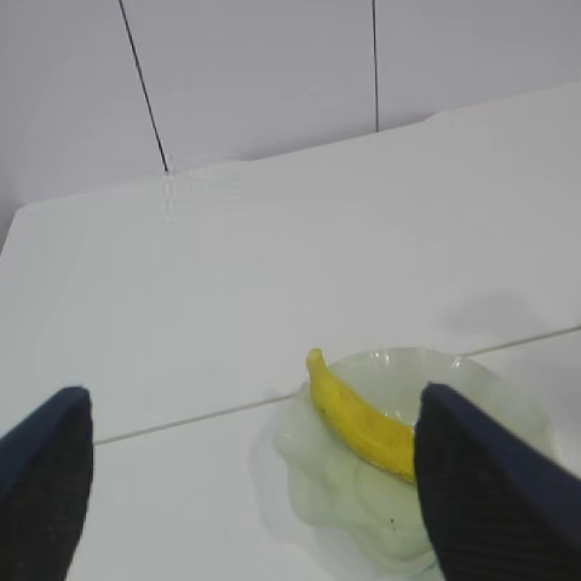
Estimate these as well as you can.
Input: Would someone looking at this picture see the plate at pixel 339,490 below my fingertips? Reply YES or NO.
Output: YES.
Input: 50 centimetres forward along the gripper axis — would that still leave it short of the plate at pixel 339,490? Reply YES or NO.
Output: NO
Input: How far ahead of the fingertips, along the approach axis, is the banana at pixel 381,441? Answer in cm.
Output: About 32.7 centimetres.
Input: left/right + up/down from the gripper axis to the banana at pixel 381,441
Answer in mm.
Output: Aligning the claw with the banana at pixel 381,441 in gripper coordinates takes 116 millimetres to the right and 249 millimetres down.
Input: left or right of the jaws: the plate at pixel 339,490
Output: From what I can see, right.
